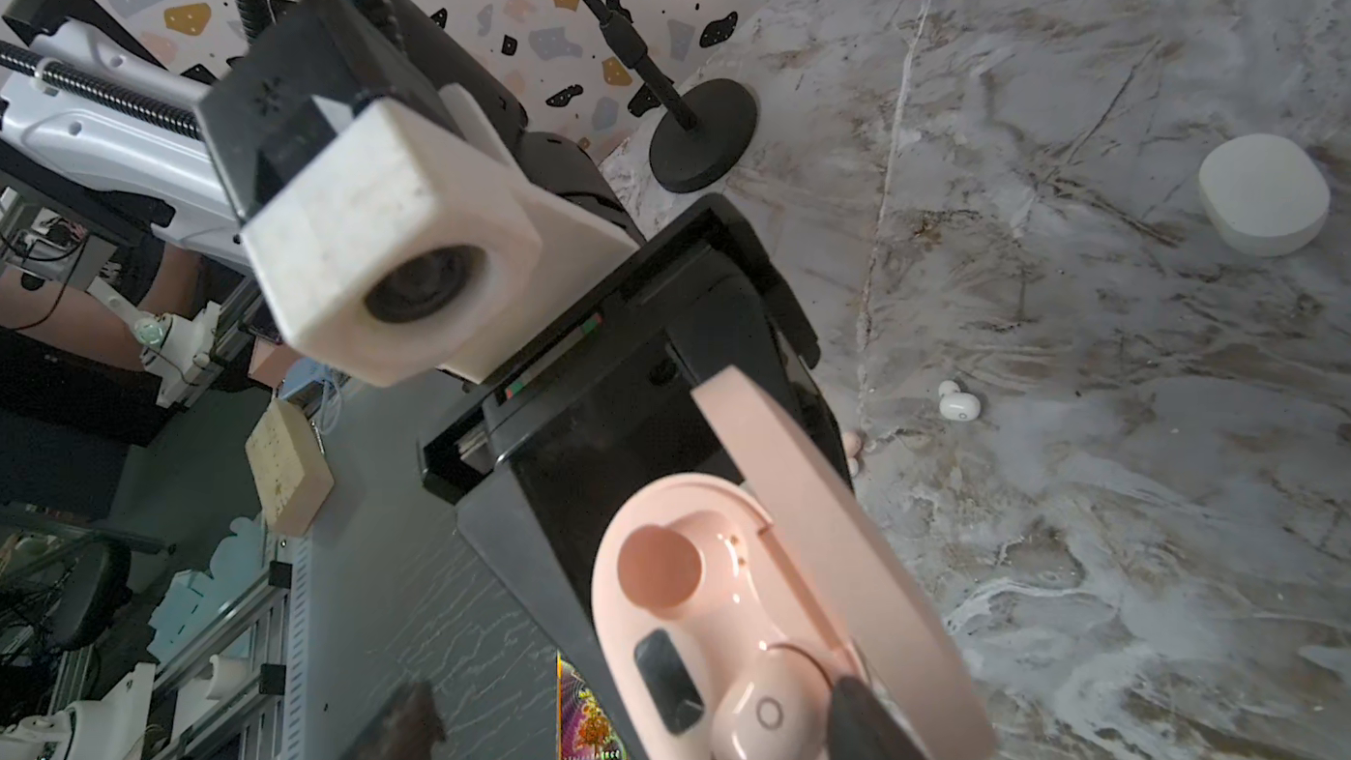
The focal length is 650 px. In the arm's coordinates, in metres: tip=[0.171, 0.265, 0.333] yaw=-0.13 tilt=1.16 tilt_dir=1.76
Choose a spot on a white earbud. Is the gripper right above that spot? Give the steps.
White earbud: pixel (958, 407)
Where the gripper would land: (697, 724)
Offset right in the image ≈ 0.026 m
Offset up in the image ≈ 0.169 m
Image right, in the arm's axes = (cos(yaw), sin(yaw)) = (cos(-0.13), sin(-0.13)) = (0.992, -0.130)
Image up, in the arm's axes = (-sin(yaw), cos(yaw)) = (0.130, 0.992)
Move = offset right · image right + offset up · image up = 0.026 · (0.992, -0.130) + 0.169 · (0.130, 0.992) = (0.048, 0.164) m
Target = tip + move = (0.171, 0.265) + (0.048, 0.164) = (0.219, 0.429) m
Length of the move = √(0.048² + 0.164²) = 0.171 m
Lined up (within 0.02 m)? 0.171 ≥ 0.02, so no
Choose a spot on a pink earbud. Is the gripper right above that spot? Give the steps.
Pink earbud: pixel (772, 717)
Where the gripper would land: (697, 724)
Offset right in the image ≈ 0.014 m
Offset up in the image ≈ 0.000 m
Image right, in the arm's axes = (cos(yaw), sin(yaw)) = (cos(-0.13), sin(-0.13)) = (0.992, -0.130)
Image up, in the arm's axes = (-sin(yaw), cos(yaw)) = (0.130, 0.992)
Move = offset right · image right + offset up · image up = 0.014 · (0.992, -0.130) + 0.000 · (0.130, 0.992) = (0.014, -0.002) m
Target = tip + move = (0.171, 0.265) + (0.014, -0.002) = (0.185, 0.263) m
Length of the move = √(0.014² + (-0.002)²) = 0.014 m
Lined up (within 0.02 m)? 0.014 < 0.02, so yes
